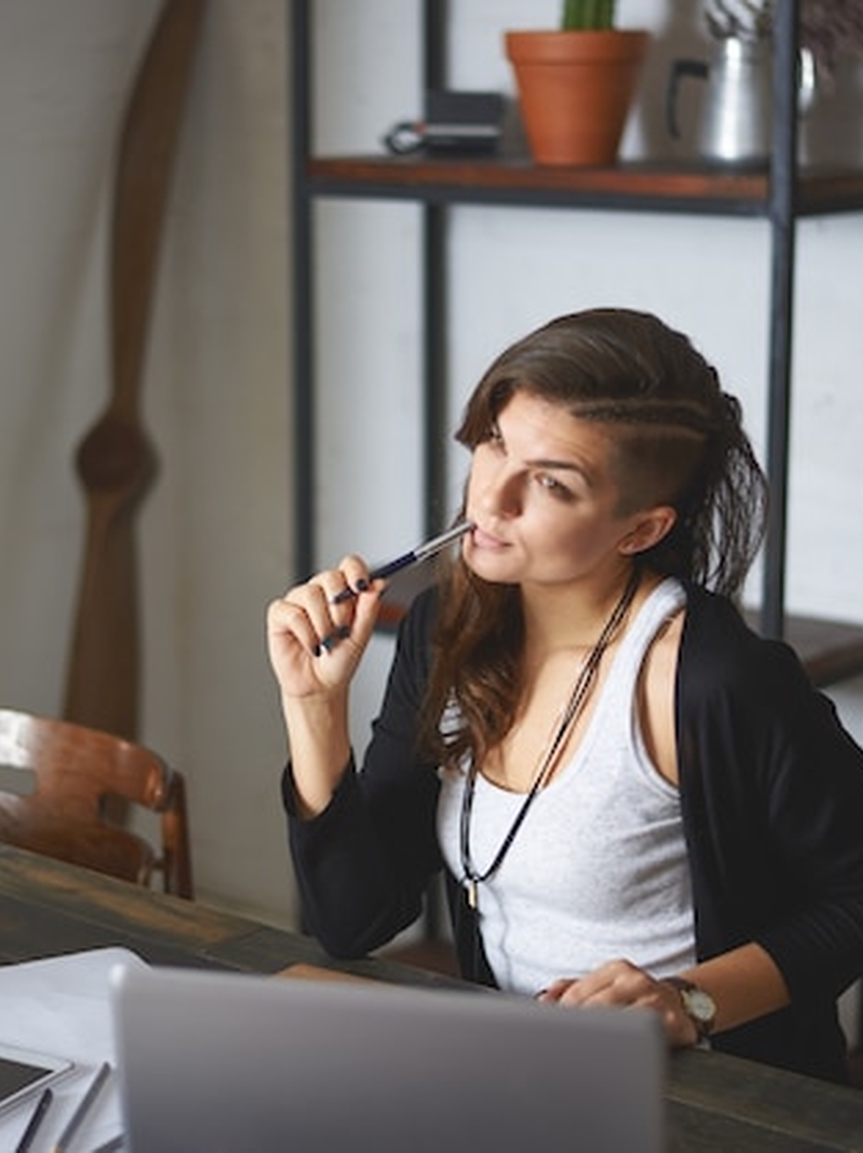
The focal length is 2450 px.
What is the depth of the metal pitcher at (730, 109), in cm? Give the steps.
Endpoints: (666, 100), (814, 100)
True size ≈ 19.6 cm
Size in pixels = 814 - 666 = 148 px
Distance = focal length · true size / size in pixels = 2450 · 19.6 / 148 = 324.5 cm
